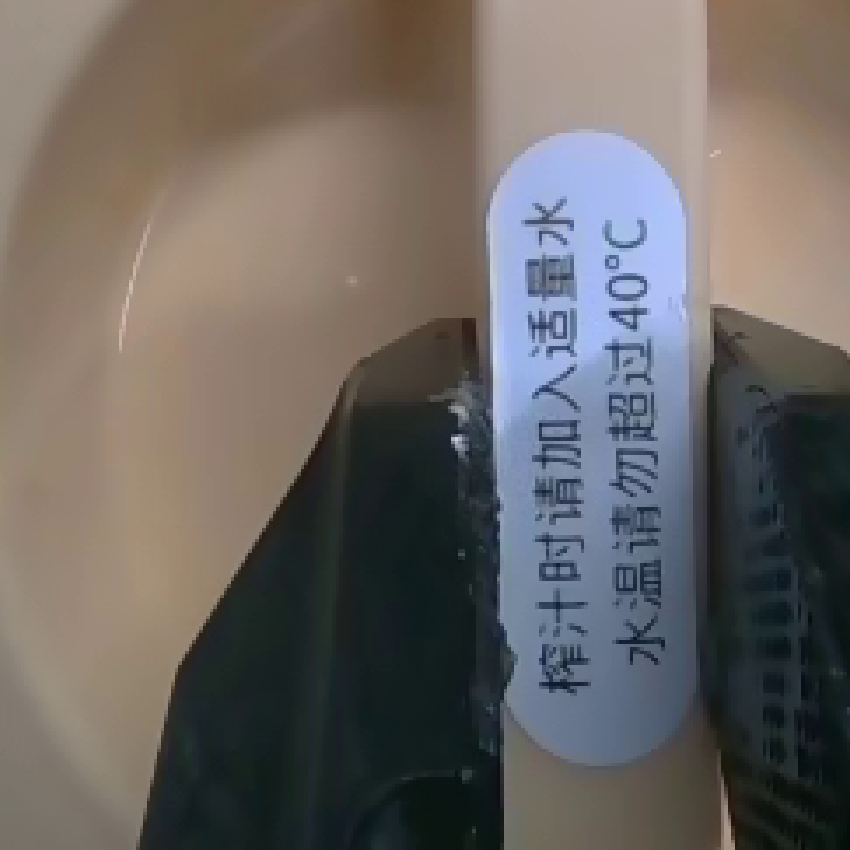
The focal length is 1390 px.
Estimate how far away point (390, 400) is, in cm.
8.1
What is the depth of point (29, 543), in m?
0.099
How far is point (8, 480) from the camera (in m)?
0.099
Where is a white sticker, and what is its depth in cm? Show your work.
Location: (582, 218)
Edges: (583, 133), (604, 763)
Size in pixels = sqrt((604 - 583)^2 + (763 - 133)^2) = 630 px
Actual size: about 4.1 cm
Depth = focal length * actual size / size in pixels = 1390 * 4.1 / 630 = 9.0 cm
